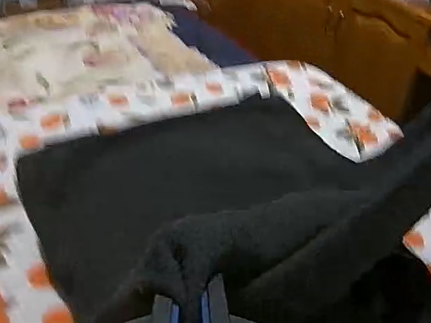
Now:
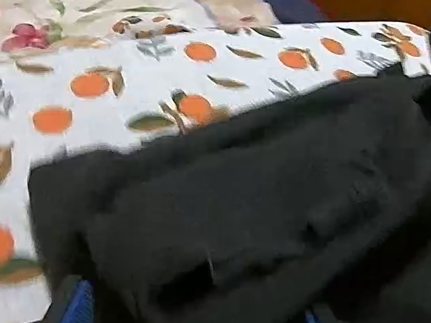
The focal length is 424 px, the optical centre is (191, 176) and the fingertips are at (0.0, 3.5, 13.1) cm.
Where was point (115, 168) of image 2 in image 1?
[62, 151]
